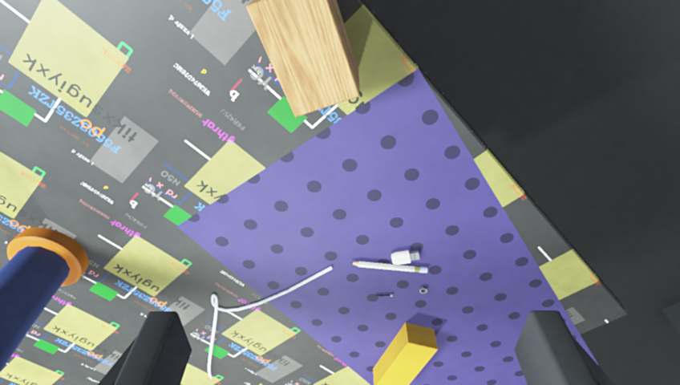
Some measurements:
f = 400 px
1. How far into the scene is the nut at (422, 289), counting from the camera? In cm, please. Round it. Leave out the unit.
56
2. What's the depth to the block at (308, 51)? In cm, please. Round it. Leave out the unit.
31
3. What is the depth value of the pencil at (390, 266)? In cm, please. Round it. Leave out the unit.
53
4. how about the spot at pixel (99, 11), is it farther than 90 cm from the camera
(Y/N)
N
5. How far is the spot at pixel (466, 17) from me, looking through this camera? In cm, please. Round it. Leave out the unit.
116
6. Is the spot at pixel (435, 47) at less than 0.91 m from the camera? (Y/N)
N
